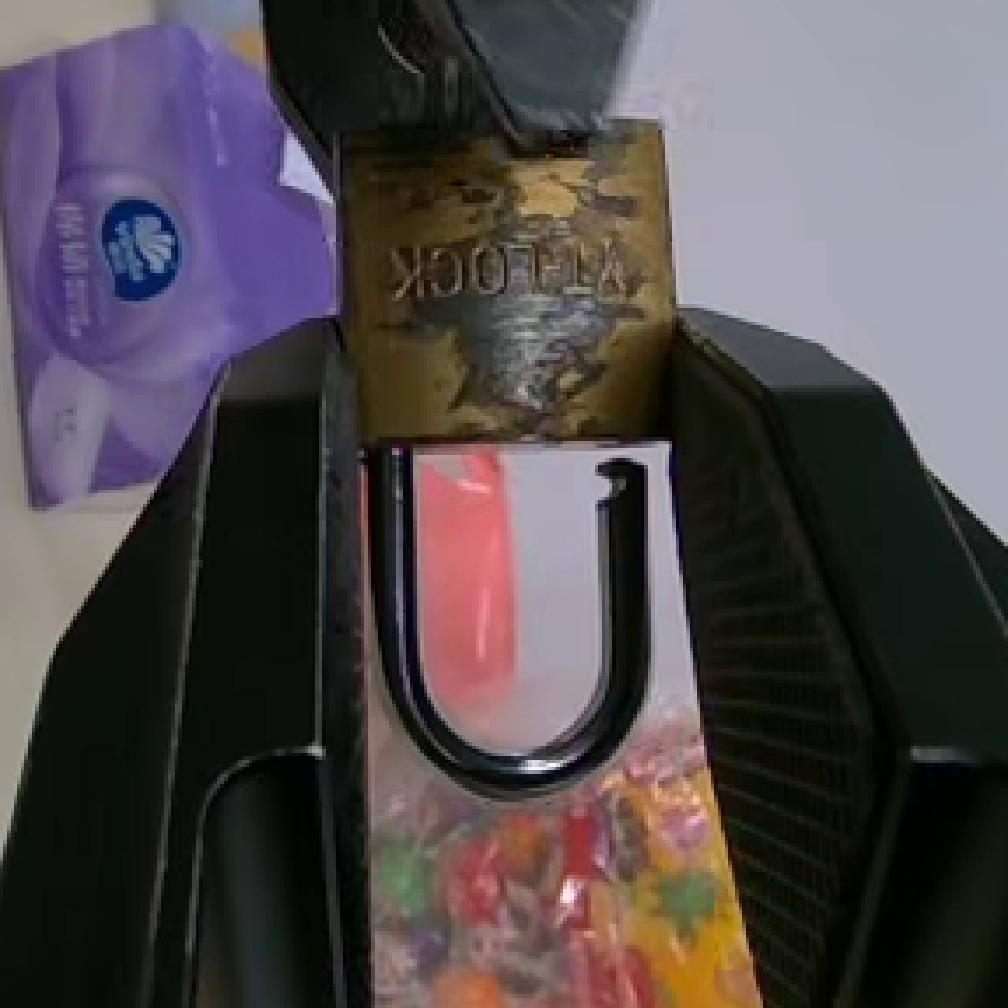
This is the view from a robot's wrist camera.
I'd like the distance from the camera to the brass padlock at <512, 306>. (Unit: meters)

Depth: 0.096 m.

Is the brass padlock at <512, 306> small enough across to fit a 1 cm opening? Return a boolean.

false

